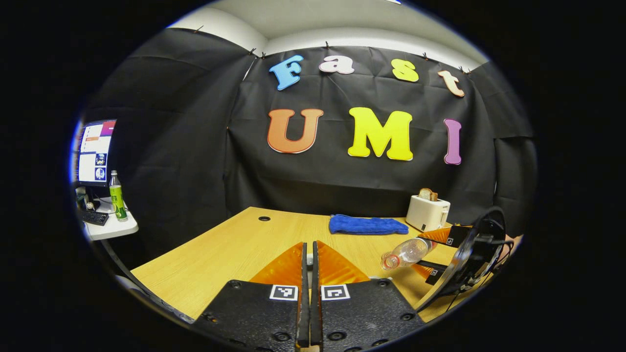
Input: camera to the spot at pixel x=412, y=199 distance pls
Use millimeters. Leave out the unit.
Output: 646
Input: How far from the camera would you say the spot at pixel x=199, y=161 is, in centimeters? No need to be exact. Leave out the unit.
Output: 68
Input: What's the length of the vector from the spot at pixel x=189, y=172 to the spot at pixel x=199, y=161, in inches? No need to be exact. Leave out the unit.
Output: 4
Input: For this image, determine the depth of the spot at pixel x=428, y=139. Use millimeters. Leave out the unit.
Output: 636
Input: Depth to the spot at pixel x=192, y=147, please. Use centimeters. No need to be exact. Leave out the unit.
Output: 62
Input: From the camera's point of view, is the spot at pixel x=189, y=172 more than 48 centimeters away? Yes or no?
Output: Yes.
